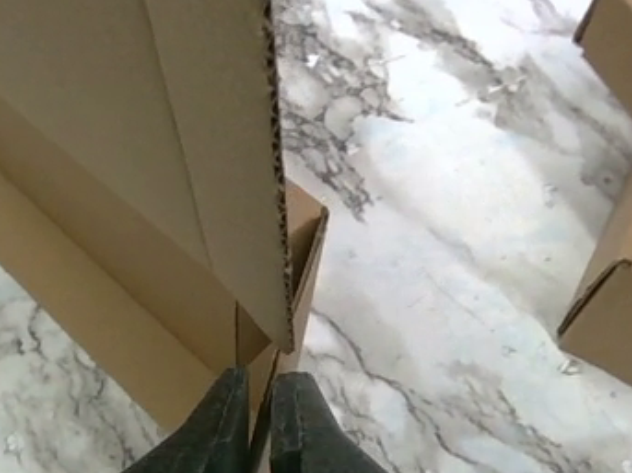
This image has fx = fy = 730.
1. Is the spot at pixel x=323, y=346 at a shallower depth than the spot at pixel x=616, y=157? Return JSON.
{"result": true}
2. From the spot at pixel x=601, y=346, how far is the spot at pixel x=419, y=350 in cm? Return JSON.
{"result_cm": 6.7}
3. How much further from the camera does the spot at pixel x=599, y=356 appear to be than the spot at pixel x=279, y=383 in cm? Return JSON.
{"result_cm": 13.8}
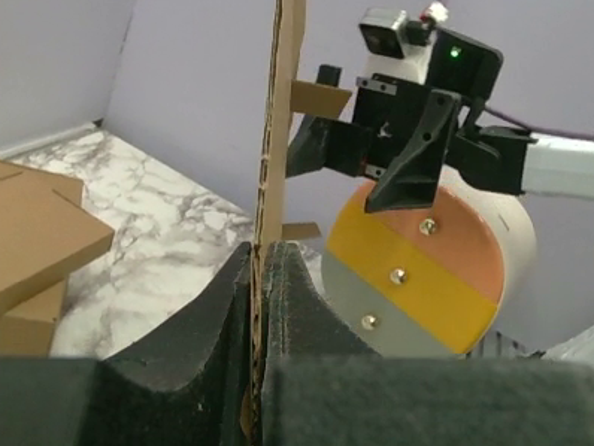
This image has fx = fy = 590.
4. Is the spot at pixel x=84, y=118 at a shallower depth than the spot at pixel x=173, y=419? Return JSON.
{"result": false}
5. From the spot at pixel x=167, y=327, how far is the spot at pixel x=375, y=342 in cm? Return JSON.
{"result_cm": 70.0}
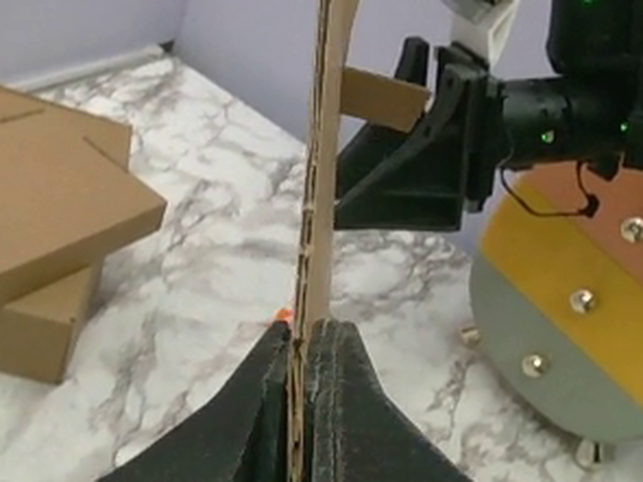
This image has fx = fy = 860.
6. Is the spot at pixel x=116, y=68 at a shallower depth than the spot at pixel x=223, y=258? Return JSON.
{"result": false}
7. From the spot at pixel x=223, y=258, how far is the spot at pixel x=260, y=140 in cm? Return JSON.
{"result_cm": 22.6}
